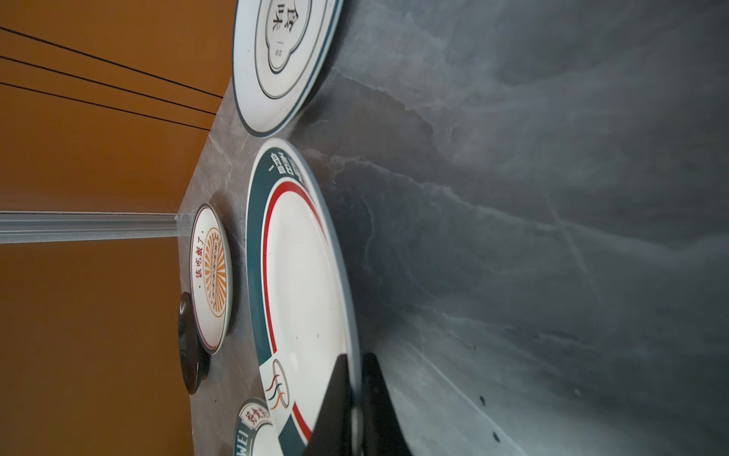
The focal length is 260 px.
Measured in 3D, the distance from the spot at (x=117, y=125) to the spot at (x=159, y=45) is 0.15 m.
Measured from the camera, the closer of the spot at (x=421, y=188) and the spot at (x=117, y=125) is the spot at (x=421, y=188).
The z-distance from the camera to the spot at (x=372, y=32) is 0.15 m.
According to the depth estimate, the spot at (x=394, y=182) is 0.14 m from the camera.
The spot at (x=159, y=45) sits 0.28 m from the camera.
